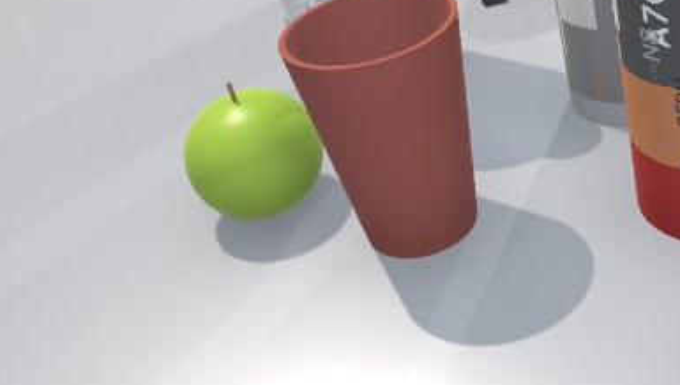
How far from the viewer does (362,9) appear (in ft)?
1.435

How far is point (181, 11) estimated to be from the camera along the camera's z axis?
30.45 inches

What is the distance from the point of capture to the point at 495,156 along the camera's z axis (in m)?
0.491

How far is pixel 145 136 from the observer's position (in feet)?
2.004

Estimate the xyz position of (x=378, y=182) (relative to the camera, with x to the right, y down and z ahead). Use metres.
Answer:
(0.017, -0.004, 0.413)

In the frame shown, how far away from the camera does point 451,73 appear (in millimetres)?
393

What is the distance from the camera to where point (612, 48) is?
1.491 feet

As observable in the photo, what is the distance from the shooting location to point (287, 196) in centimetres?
47.5

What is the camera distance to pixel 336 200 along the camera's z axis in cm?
49.8

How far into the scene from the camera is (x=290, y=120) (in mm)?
470
